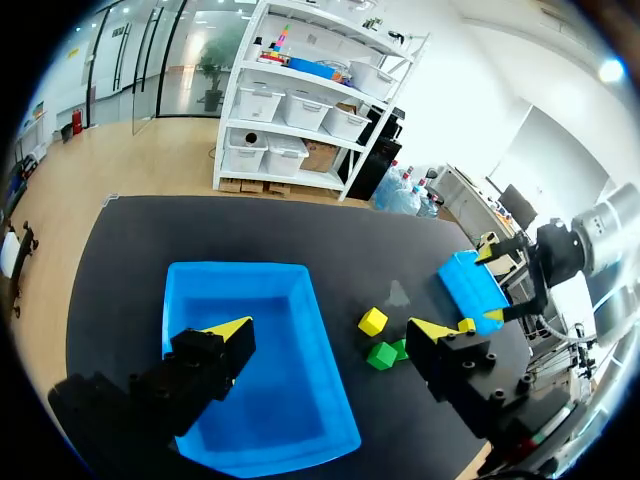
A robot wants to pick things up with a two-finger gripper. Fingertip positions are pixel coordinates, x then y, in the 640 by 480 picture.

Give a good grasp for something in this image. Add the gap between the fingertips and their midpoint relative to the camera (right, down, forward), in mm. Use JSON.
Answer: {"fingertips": [[356, 314], [381, 333]], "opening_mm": 53, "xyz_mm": [64, 127, 315]}

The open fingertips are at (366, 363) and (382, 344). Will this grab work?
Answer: Yes

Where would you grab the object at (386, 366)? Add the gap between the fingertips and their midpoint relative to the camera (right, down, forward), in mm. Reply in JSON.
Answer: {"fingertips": [[363, 350], [392, 368]], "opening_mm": 60, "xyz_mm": [73, 173, 277]}

